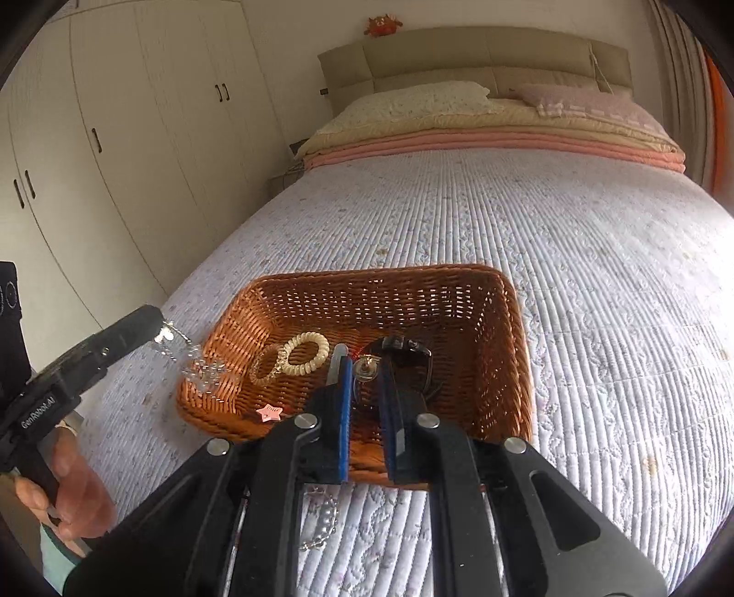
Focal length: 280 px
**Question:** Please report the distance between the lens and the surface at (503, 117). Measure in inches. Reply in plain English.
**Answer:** Relative to the camera, the surface at (503, 117) sits at a depth of 29.9 in.

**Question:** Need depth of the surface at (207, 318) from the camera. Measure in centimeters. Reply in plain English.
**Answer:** The depth of the surface at (207, 318) is 40.6 cm.

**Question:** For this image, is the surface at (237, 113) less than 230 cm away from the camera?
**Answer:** yes

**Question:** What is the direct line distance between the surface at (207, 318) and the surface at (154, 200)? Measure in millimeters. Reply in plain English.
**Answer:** In the real scene, the surface at (207, 318) and the surface at (154, 200) are separated by 1008 mm, point to point.

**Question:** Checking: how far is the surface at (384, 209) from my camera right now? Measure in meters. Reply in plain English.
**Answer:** The surface at (384, 209) appears at a camera distance of 0.551 m.

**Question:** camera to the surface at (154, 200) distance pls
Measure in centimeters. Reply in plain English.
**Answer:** The surface at (154, 200) has a depth from the camera of 95.6 cm.

